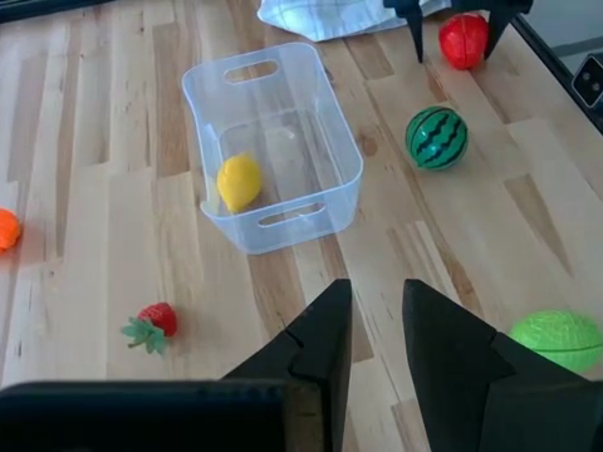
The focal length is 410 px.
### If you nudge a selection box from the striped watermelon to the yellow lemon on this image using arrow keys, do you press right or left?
left

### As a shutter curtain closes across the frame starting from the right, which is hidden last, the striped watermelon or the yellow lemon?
the yellow lemon

